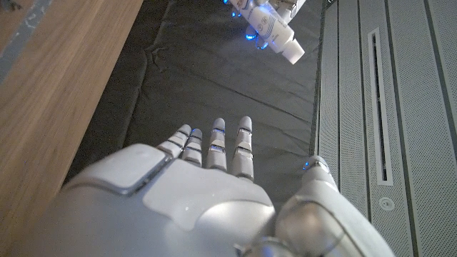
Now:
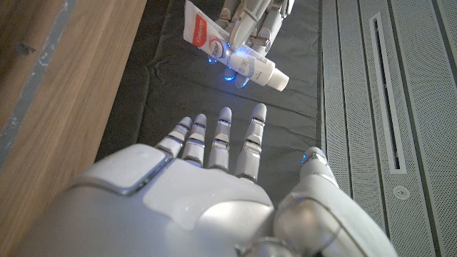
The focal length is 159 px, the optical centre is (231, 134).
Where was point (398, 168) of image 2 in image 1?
[385, 179]
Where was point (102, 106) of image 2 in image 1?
[94, 85]
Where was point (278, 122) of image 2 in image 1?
[273, 123]
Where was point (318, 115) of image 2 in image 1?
[313, 120]
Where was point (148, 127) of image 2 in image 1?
[141, 113]
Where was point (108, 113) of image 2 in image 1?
[99, 94]
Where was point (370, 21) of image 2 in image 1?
[369, 36]
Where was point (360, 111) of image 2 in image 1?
[353, 121]
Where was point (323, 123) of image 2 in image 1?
[317, 130]
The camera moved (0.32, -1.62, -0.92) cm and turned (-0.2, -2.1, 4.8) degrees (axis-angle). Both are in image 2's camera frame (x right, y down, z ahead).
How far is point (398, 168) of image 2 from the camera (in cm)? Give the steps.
In image 1: (385, 179)
Lens distortion: small
With the camera's turn undone = (385, 179) rotated by (0.2, 2.1, -4.8) degrees = (400, 166)
Shift in x = 400 - 398 = 2 px, too small to triangulate
Depth ~ 103.2 cm
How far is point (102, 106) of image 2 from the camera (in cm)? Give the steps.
In image 1: (94, 85)
Lens distortion: small
With the camera's turn undone = (94, 85) rotated by (0.2, 2.1, -4.8) degrees = (100, 97)
Shift in y = 97 - 106 = -9 px, too small to triangulate
Depth ~ 39.8 cm
